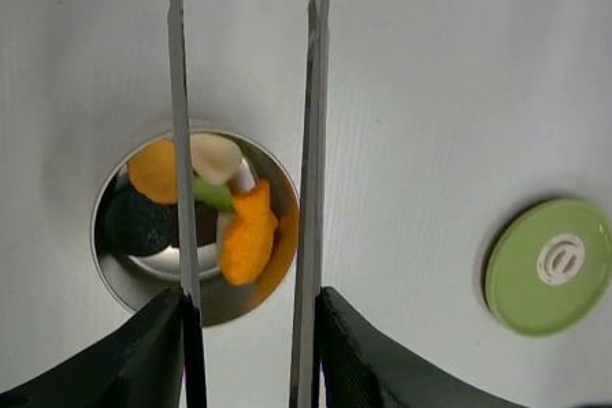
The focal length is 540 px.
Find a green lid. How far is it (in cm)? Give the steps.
Position in the image: (549, 271)
Endpoints: (498, 319), (604, 213)
Size in the image = sqrt((604 - 498)**2 + (319 - 213)**2) = 150 px
Real size ~ 11.6 cm
Depth = focal length * real size / size in the image = 540 * 11.6 / 150 = 41.8 cm
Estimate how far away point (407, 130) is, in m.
0.37
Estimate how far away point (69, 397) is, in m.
0.08
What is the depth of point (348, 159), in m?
0.36
